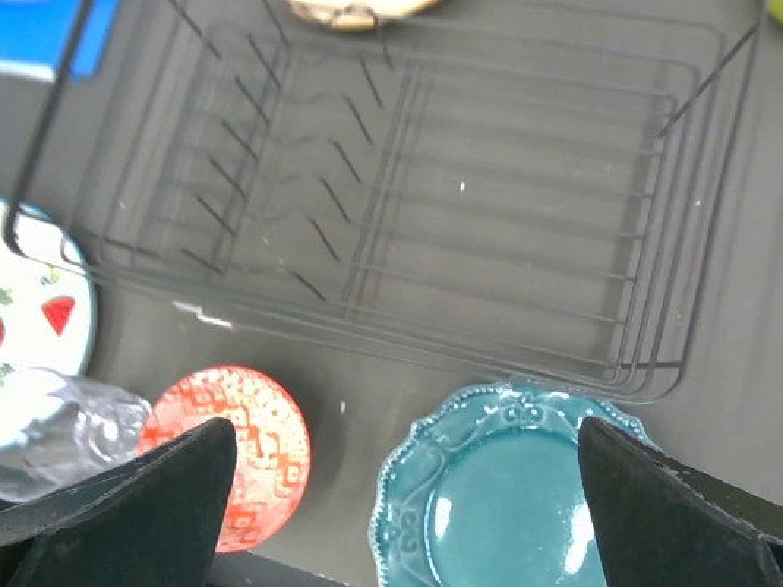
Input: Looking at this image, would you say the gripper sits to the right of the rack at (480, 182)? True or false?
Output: false
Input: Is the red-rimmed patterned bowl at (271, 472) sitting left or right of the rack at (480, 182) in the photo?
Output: left
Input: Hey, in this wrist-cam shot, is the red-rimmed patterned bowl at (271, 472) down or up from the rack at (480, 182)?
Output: down
